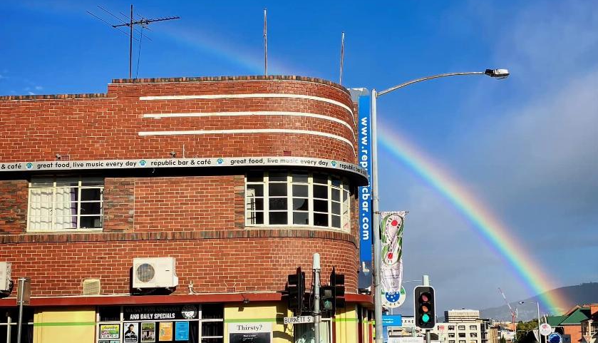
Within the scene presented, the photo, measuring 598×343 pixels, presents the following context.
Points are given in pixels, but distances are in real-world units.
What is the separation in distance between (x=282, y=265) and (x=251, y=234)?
4.33 ft

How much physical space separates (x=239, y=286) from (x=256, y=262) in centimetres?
88

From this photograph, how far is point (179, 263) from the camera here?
76.2ft

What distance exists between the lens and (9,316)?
23434 millimetres

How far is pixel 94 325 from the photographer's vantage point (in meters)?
23.1

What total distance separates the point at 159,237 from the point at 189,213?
1165mm

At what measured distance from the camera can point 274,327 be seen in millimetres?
23184

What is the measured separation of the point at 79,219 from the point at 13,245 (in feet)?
6.84

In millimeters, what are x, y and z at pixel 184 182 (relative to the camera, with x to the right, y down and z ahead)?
(-3482, 326, 23656)

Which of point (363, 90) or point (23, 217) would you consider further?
point (363, 90)

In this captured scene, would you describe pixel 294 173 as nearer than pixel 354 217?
Yes

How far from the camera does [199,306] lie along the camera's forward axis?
2334 cm

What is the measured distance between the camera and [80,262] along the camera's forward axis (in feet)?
76.3

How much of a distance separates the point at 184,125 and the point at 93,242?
4.48 metres

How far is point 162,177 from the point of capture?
2364cm

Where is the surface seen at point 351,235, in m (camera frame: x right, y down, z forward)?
(1.70, 2.10, 25.40)

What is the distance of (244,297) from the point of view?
22.8 metres

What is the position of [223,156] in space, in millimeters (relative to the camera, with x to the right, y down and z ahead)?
(-2318, -459, 23776)

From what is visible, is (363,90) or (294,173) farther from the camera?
(363,90)

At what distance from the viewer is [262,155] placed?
77.9 feet

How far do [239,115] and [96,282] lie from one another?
6.63 m
